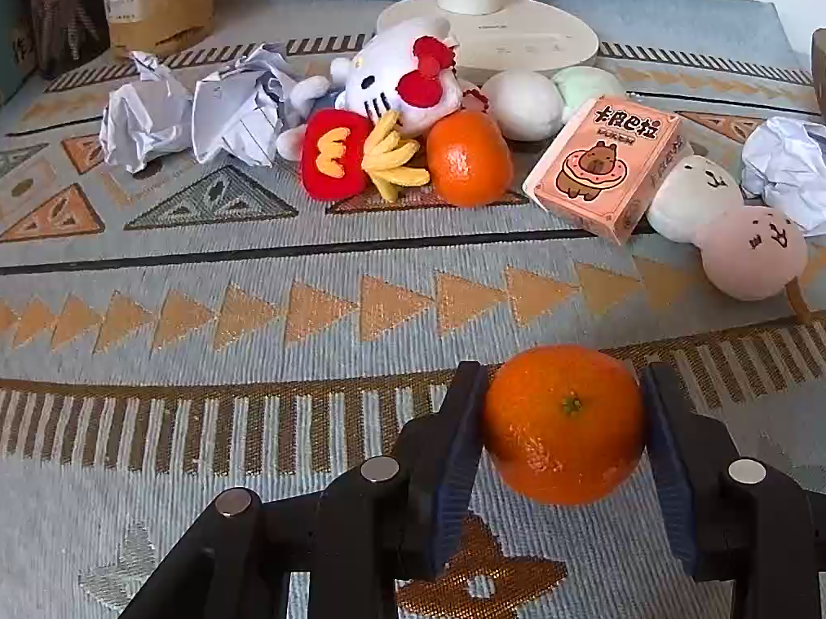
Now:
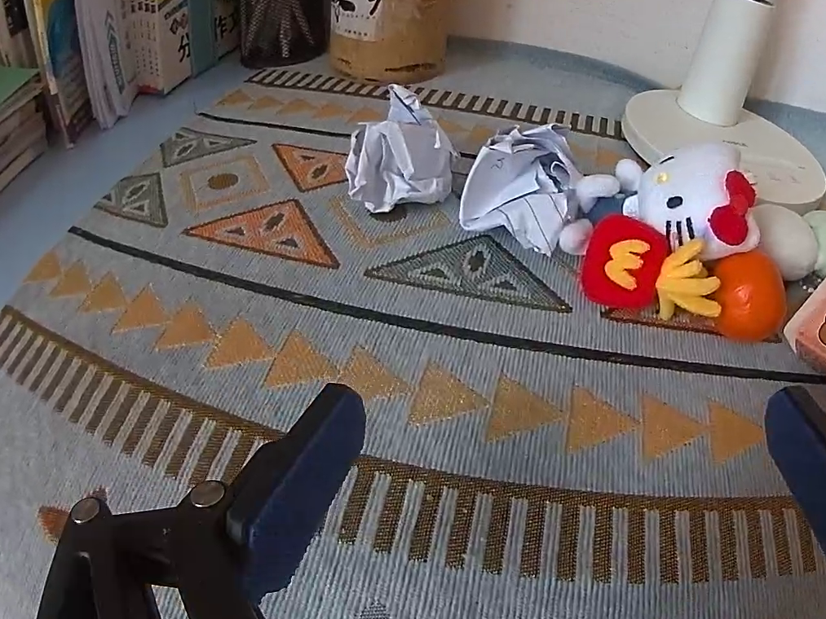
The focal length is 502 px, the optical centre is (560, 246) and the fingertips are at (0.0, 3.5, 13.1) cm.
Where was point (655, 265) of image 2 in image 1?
[359, 147]
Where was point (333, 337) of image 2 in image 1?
[98, 290]
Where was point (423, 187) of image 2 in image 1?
[164, 136]
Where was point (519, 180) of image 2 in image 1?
[243, 105]
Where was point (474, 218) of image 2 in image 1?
[207, 151]
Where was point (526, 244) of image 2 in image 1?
[249, 161]
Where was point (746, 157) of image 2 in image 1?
[503, 38]
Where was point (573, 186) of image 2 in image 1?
[288, 96]
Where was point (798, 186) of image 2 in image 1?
[561, 54]
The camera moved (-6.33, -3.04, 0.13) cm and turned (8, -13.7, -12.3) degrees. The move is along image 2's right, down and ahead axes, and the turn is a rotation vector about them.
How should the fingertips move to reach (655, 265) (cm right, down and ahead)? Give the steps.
Match in image 1: (359, 147)
Lens distortion: too large to triangulate
Estimated depth ≈ 19.5 cm
Right of the camera = (x − centre x) × depth ÷ focal length = (655 − 560) × 19.5 ÷ 502 = 3.7 cm
Down from the camera = (y − centre y) × depth ÷ focal length = (265 − 246) × 19.5 ÷ 502 = 0.7 cm
From the fingertips = (right, down, depth) − fingertips = (3.7, 0.7, 19.5) − (0.0, 3.5, 13.1) = (3.7, -2.8, 6.4) cm
If I closed now, would that point be between the fingertips? no
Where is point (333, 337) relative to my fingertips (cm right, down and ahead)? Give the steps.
Match in image 1: (98, 290)
Lens distortion: too large to triangulate
Estimated depth ≈ 17.0 cm
Right of the camera ≈ -8.4 cm
Down from the camera ≈ 3.4 cm
From the fingertips = (right, down, depth) − fingertips = (-8.4, 3.4, 17.0) − (0.0, 3.5, 13.1) = (-8.4, -0.1, 3.9) cm
If I closed now, would that point be between the fingertips? no
